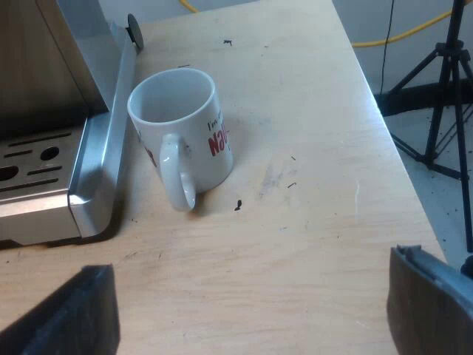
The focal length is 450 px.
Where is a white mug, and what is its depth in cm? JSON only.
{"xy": [181, 134], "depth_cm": 39.2}
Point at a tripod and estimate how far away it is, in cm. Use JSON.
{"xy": [436, 125], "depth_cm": 128.3}
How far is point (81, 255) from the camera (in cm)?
42.4
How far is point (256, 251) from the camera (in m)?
0.396
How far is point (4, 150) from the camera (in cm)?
45.6
